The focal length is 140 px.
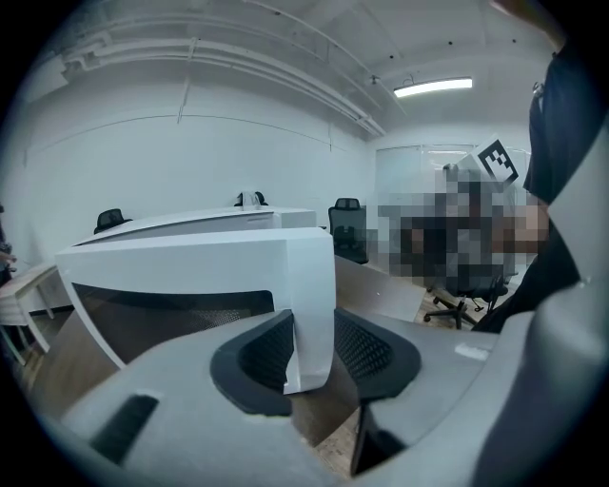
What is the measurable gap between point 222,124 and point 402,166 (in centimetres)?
337.9

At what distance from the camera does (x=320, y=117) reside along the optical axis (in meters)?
2.197

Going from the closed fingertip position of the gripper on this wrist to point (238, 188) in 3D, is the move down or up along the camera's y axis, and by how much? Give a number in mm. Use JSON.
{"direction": "up", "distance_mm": 726}

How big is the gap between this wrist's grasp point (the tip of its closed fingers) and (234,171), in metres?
2.017

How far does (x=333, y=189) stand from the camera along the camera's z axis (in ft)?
9.103

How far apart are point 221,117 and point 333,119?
6.998 feet

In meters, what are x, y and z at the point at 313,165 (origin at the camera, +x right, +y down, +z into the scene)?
(0.080, -1.319, 2.347)

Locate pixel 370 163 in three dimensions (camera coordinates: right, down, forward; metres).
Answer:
(1.534, -1.925, 3.173)

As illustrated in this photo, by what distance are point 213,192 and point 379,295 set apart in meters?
1.938

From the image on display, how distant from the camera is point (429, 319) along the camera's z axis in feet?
3.804

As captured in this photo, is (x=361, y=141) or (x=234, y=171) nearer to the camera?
(x=234, y=171)

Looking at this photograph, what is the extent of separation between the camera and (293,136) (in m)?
1.994

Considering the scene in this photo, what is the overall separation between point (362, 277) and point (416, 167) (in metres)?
3.216

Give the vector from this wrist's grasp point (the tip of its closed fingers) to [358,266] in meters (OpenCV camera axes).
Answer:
(0.205, 0.062, 0.488)

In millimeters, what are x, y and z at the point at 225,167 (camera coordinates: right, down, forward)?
(-1037, -906, 1541)

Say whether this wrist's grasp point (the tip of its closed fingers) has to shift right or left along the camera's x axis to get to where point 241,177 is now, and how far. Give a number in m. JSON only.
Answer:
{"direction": "left", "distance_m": 0.893}

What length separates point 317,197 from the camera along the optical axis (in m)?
2.563

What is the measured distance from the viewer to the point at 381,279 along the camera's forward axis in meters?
0.502

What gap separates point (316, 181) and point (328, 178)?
1.104 ft

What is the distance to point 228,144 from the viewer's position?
4.853 feet

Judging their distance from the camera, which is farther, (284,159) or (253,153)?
(284,159)

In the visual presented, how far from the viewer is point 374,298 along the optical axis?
401mm

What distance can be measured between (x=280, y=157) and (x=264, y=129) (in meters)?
0.466

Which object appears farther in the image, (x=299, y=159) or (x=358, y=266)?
(x=299, y=159)

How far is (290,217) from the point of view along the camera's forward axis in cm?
23.9

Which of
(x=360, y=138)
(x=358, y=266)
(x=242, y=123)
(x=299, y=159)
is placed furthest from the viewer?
(x=360, y=138)

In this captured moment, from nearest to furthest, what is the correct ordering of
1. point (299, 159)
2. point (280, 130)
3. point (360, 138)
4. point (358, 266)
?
point (358, 266) → point (280, 130) → point (299, 159) → point (360, 138)
